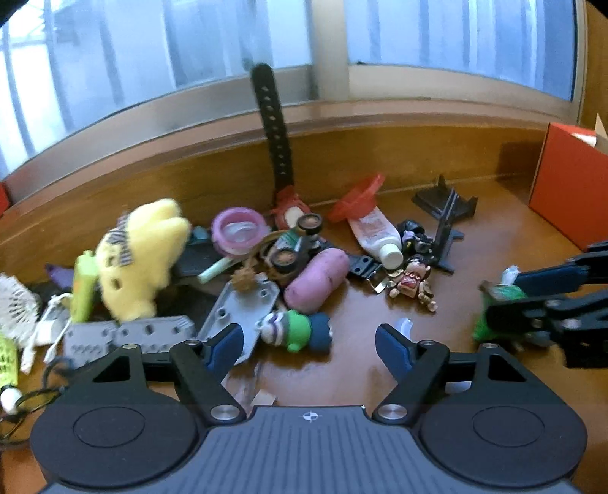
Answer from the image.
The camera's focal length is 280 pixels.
Input: What's the depth to the point at 232,62?
Output: 0.378 m
Input: What is the distance between the point at 478,111 and the point at 102,336, measured point to point?
Output: 0.497 m
Input: camera to the point at 478,111 distance pls
Output: 0.308 m
Input: how much deeper in the frame is the point at 105,179 than the point at 102,336
Output: 0.060 m
Input: What is the distance between the camera and the point at 344,57?
Output: 0.295 m
Input: How far off is the point at 238,45 from whoever took this picture?
Output: 0.360 m
Input: What distance is the point at 162,85 from the camera at?
Output: 0.364 m
Input: Straight-line distance, the point at 344,57 to the point at 238,45?
Output: 0.199 m
